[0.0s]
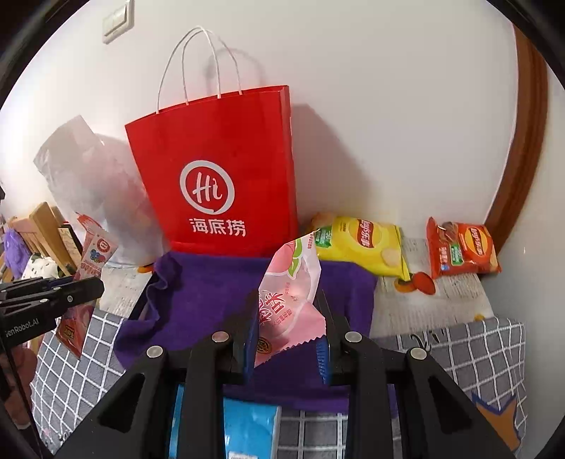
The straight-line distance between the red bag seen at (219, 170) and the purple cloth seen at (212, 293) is 190 mm.
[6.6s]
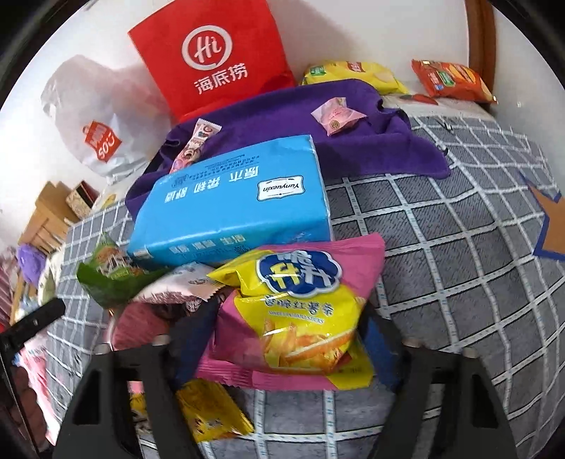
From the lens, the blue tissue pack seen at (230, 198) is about 130 mm away.
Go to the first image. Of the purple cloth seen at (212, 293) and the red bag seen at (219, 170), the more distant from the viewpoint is the purple cloth.
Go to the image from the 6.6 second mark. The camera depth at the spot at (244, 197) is 127 mm.
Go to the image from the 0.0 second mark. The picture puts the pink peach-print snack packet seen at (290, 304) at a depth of 107 mm.
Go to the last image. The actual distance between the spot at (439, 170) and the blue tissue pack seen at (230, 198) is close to 193 mm.
